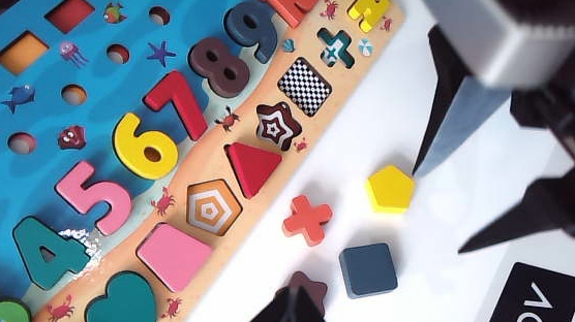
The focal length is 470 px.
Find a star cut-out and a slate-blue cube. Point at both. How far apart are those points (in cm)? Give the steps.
Star cut-out: pixel (279, 128), depth: about 34.9 cm
Slate-blue cube: pixel (368, 270), depth: about 33.7 cm
Offset in the image plane: about 12.4 cm
Depth offset = 34.9 - 33.7 = 1.2 cm
Total distance = sqrt(offset in the image plane^2 + depth offset^2) = sqrt(12.4^2 + 1.2^2) = 12.5 cm
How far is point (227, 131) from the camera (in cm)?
32.8
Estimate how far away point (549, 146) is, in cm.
43.4
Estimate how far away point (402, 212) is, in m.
0.370
